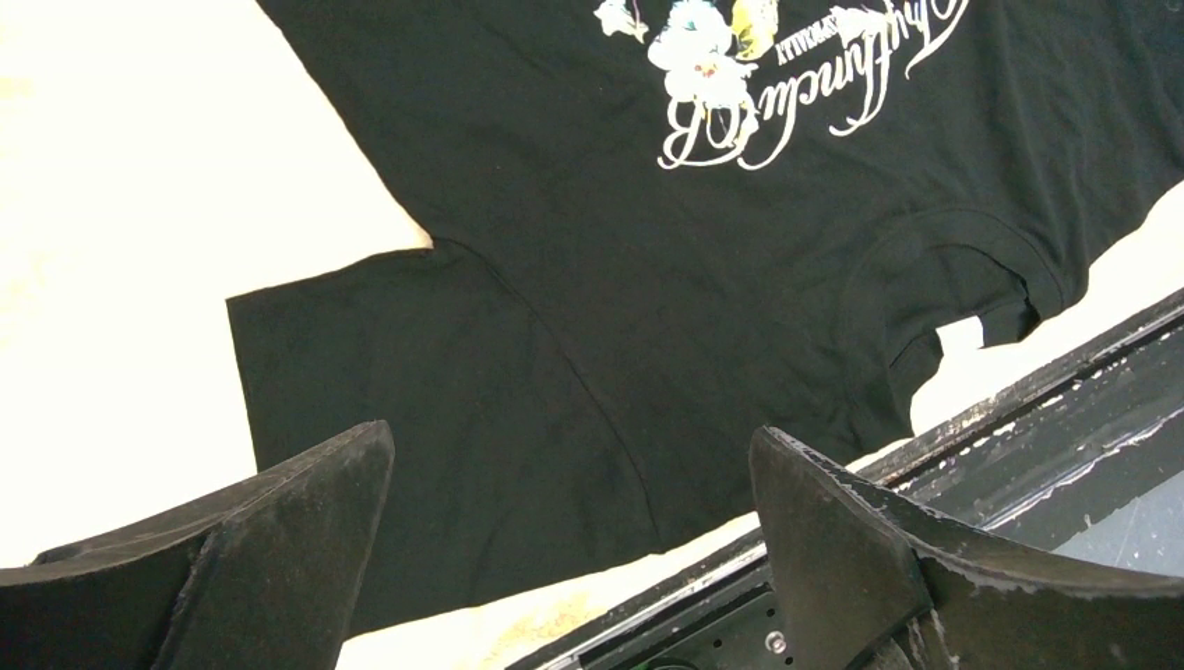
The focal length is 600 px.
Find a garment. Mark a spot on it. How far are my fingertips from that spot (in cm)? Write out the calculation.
Where the fingertips would meet: at (569, 437), depth ≈ 14.8 cm
Garment: at (729, 187), depth ≈ 34.9 cm
Forward = object depth - fingertip depth = 34.9 - 14.8 = 20.1 cm
Right of the fingertips ≈ 8.3 cm
Down from the fingertips ≈ -11.1 cm
Straight-line distance = √(forward² + right² + down²) = √(20.1² + 8.3² + (-11.1)²) = 24.4 cm
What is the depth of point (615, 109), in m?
0.327
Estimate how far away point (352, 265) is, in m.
0.302
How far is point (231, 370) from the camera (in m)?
0.298
